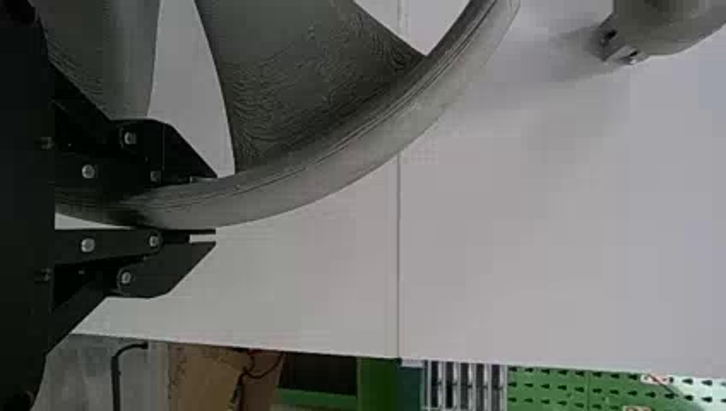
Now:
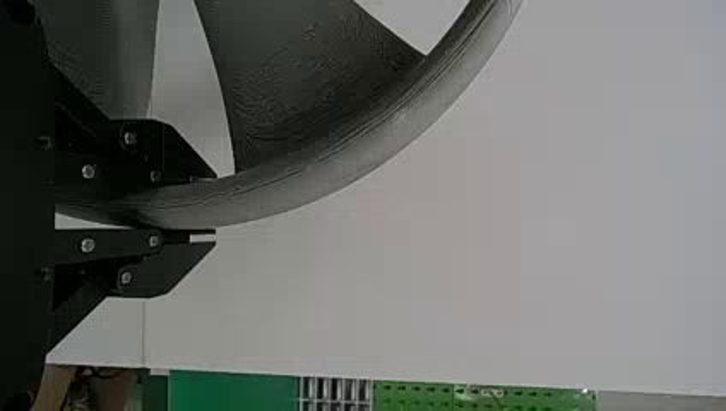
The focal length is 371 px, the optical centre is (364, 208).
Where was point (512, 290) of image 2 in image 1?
out of view
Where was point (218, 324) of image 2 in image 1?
[481, 311]
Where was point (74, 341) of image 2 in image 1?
[325, 329]
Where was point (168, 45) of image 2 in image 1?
[422, 20]
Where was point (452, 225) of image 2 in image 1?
out of view
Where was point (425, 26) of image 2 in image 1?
out of view
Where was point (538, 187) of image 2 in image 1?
out of view
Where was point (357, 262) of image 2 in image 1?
[644, 240]
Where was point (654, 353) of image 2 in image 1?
out of view
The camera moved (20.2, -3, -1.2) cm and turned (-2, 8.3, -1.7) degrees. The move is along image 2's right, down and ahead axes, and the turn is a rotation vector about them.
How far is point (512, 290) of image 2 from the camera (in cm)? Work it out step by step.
Same point in image 1: out of view, so can't triangulate
Estimated depth ≈ 35.9 cm
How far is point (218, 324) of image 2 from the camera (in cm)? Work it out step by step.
Same point in image 1: (481, 311)
Lens distortion: small
With the camera's turn undone = (481, 311) rotated by (2, -8.3, 1.7) degrees = (421, 296)
Parallax in x = 421 − 218 = 203 px
Pixels from centre = 421 − 364 = 57 px
Depth = (focal length × move right − pixels from centre × move ahead) ÷ parallax = (371 × 20.2 − 57 × (-1.2)) ÷ 203 = (7494.2 − (-68.4)) ÷ 203 = 7562.6 ÷ 203 = 37.3 cm
